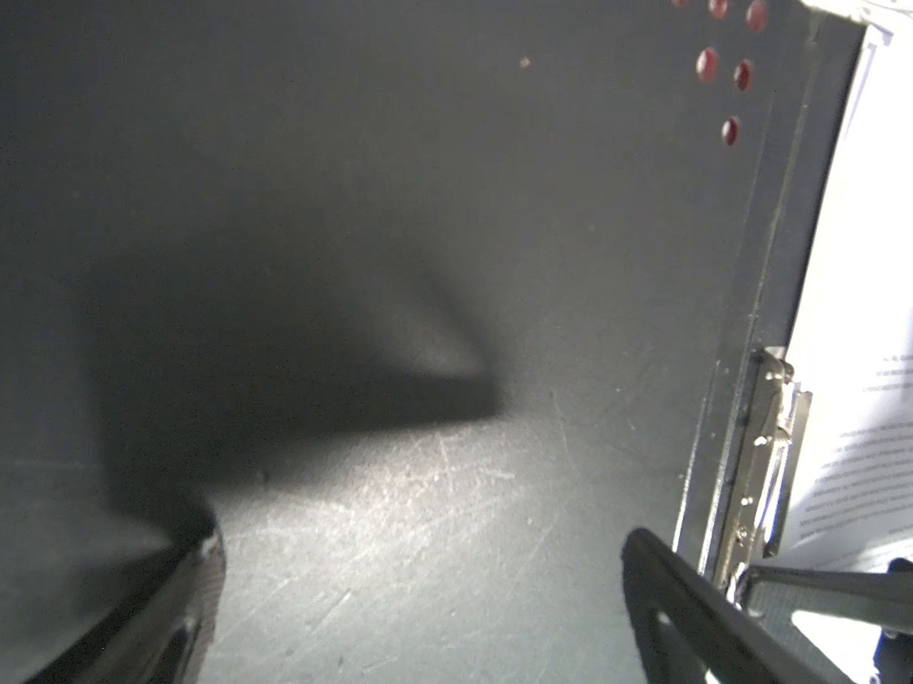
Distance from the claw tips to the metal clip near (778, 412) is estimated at 142 mm.
